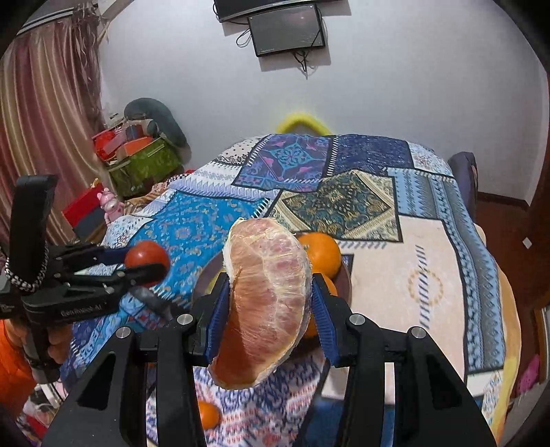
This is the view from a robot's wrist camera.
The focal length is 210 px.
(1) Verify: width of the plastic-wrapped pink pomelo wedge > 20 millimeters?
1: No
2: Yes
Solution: 2
